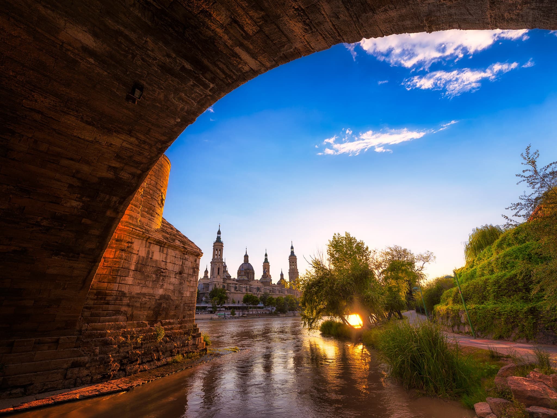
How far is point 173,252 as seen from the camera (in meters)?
10.3

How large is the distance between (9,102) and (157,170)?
6.94m

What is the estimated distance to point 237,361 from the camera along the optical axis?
1041 cm

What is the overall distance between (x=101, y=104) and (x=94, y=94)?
0.15 m

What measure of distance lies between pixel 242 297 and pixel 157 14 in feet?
265

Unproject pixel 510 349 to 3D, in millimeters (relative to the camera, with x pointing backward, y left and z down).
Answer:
(-6836, -6372, 3856)

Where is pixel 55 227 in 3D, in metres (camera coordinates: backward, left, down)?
(-5.09, 4.56, 0.37)

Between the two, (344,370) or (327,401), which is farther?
(344,370)

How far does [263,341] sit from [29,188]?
54.9 feet

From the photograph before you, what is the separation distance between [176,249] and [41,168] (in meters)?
6.51

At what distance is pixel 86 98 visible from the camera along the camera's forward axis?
3.60 m

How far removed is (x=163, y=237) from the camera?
389 inches

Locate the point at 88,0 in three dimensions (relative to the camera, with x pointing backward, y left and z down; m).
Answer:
(-2.71, 2.07, -2.27)

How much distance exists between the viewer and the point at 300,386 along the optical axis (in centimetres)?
693

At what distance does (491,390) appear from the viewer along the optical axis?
183 inches

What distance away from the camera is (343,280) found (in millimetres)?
14633

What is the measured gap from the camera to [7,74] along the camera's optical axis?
3.21 meters

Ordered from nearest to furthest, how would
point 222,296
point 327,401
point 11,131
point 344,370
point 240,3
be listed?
1. point 240,3
2. point 11,131
3. point 327,401
4. point 344,370
5. point 222,296

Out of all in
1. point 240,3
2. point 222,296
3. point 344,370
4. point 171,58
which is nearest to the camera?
point 240,3

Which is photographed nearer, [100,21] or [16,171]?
[100,21]

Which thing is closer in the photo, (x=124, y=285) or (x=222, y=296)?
(x=124, y=285)

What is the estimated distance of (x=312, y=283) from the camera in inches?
613

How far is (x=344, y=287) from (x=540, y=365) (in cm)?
1014
